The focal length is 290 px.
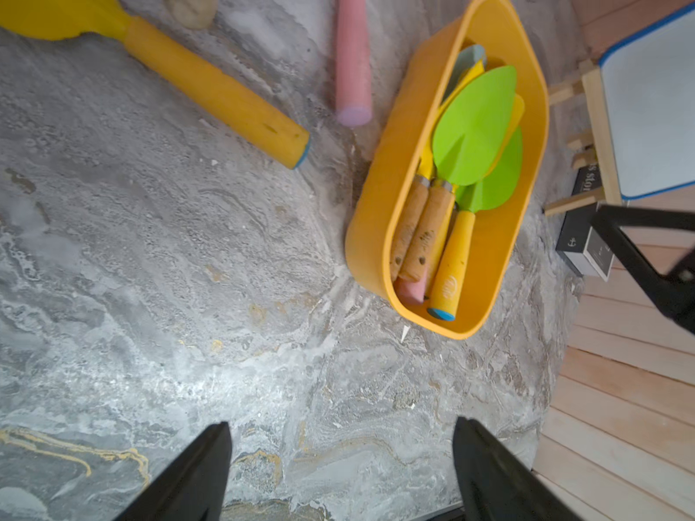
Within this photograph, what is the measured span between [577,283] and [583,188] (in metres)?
0.205

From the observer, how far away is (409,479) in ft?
1.181

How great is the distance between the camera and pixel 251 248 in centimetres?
20.5

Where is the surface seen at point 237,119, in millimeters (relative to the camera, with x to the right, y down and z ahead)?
(-63, -75, 167)

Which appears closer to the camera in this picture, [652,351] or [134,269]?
[134,269]

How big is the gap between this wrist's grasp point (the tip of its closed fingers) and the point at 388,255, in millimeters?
116

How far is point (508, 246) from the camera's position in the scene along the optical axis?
28.6cm

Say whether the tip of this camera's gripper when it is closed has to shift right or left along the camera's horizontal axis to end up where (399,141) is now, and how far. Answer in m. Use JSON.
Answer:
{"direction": "right", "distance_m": 0.040}

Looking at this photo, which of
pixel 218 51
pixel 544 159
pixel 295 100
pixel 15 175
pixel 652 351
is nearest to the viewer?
pixel 15 175

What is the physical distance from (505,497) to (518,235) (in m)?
0.436

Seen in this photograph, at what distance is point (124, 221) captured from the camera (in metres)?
0.161

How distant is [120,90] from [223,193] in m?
0.069

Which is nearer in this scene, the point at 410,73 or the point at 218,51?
the point at 218,51

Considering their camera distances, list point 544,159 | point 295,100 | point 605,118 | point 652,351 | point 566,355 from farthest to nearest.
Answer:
point 566,355
point 652,351
point 544,159
point 605,118
point 295,100

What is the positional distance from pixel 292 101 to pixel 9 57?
139 millimetres

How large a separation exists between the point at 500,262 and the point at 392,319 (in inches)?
4.61

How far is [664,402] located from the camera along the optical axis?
1.823ft

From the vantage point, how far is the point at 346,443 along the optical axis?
0.286m

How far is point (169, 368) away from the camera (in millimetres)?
184

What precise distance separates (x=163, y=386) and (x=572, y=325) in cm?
76.5

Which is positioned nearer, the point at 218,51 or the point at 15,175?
the point at 15,175

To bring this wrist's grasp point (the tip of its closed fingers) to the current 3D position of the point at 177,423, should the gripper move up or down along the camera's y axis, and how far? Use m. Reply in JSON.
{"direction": "down", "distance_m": 0.050}

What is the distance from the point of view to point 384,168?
222 mm

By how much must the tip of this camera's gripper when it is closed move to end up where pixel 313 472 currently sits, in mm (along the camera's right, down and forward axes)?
(-30, 132, 172)

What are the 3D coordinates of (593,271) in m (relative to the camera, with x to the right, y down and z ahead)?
(0.462, 0.020, 0.557)

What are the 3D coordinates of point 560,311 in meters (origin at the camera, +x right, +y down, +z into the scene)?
(0.420, 0.096, 0.584)

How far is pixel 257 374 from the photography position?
220mm
